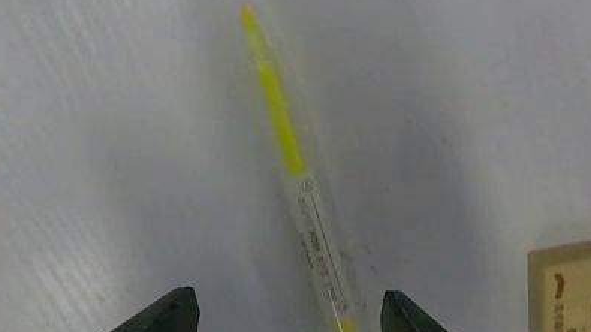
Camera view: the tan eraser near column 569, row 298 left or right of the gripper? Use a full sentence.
Relative to the end effector, the tan eraser near column 569, row 298 falls on the right.
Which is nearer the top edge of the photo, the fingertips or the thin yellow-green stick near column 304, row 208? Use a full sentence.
The thin yellow-green stick near column 304, row 208 is closer to the top edge than the fingertips.
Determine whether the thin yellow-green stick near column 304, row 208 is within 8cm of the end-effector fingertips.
yes
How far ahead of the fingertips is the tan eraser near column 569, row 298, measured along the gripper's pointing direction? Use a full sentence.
Looking down the gripper's axis, the fingertips are behind the tan eraser near column 569, row 298 by 1.9cm.
